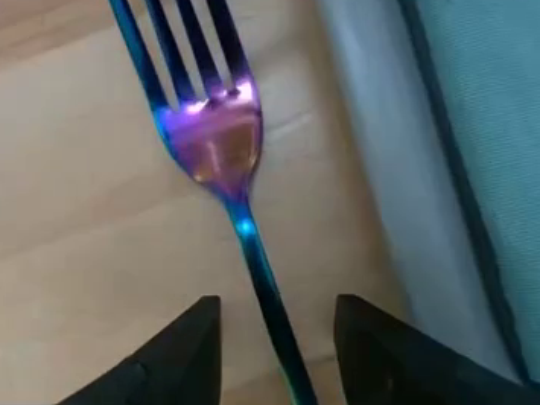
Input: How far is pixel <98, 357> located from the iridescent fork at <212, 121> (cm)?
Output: Somewhere around 6.1 centimetres.
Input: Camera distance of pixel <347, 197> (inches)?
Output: The depth is 4.3 inches.
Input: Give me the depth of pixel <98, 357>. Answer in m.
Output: Approximately 0.113 metres.
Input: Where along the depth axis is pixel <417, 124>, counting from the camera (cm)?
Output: Approximately 10.6 centimetres.
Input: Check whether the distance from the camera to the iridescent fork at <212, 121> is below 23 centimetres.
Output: yes
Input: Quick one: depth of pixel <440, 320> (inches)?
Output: Depth: 4.0 inches.
